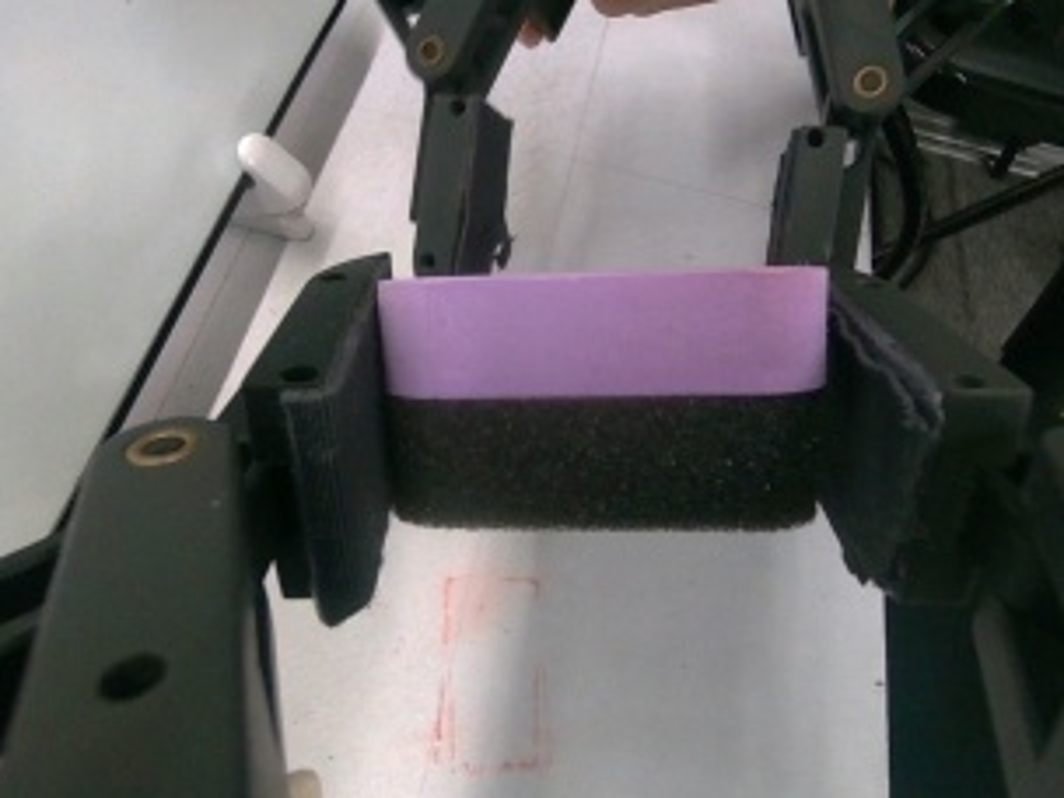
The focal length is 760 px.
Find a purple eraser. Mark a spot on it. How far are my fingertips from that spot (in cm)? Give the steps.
Where the fingertips would meet: pixel (580, 356), depth ≈ 10.8 cm
Purple eraser: pixel (666, 334), depth ≈ 8.6 cm
Ahead = object depth - fingertip depth = 8.6 - 10.8 = -2.2 cm
Right of the fingertips ≈ 0.9 cm
Down from the fingertips ≈ -0.2 cm
Straight-line distance = √(ahead² + right² + down²) = √((-2.2)² + 0.9² + (-0.2)²) = 2.4 cm
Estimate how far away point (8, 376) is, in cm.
15.5
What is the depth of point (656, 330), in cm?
8.6
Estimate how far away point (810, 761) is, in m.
0.18
